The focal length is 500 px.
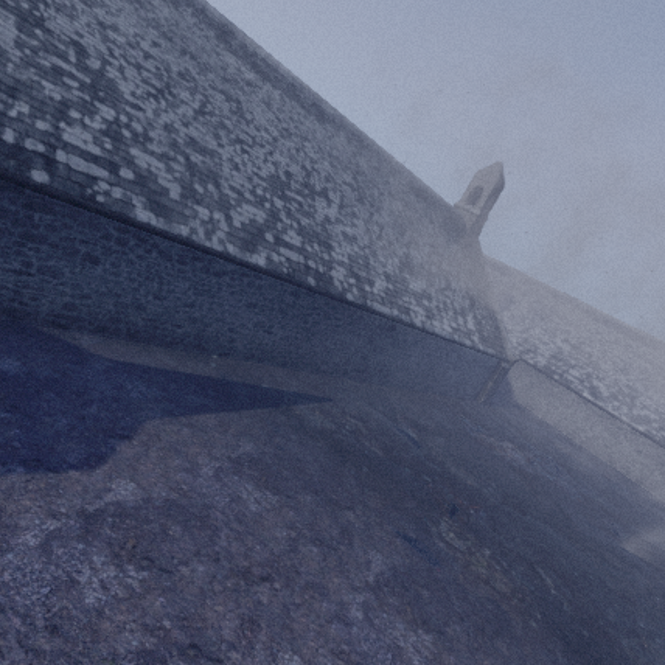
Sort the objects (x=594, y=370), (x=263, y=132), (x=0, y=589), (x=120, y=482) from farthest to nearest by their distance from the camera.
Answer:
1. (x=594, y=370)
2. (x=263, y=132)
3. (x=120, y=482)
4. (x=0, y=589)

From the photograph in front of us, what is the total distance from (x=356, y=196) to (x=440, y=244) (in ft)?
25.0

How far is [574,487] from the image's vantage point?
22636 millimetres

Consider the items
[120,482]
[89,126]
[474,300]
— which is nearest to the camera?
[120,482]

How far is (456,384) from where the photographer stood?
26074 mm

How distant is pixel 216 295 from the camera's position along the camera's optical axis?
1321cm

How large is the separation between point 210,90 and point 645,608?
18959 millimetres

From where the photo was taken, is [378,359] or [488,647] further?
[378,359]

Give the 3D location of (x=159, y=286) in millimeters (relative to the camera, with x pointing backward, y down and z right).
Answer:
(-11952, -1175, -4175)

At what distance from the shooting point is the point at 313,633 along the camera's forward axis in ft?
24.1

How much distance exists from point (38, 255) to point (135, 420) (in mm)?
3864

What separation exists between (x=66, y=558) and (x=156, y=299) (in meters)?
6.87

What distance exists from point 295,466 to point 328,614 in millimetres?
3615

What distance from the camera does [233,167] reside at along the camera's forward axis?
13795 millimetres

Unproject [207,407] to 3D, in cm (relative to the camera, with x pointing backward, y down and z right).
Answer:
(-1136, 158, -278)

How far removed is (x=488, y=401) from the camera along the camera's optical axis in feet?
96.5

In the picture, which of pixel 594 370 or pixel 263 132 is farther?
pixel 594 370

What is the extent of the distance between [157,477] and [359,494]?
480 centimetres

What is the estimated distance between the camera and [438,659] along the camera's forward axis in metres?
8.24

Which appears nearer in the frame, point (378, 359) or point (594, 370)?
point (378, 359)

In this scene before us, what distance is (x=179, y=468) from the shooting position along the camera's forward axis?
8929 mm

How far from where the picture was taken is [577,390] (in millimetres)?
34517

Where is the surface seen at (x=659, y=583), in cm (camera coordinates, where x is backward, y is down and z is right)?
(-1700, 784, 1044)
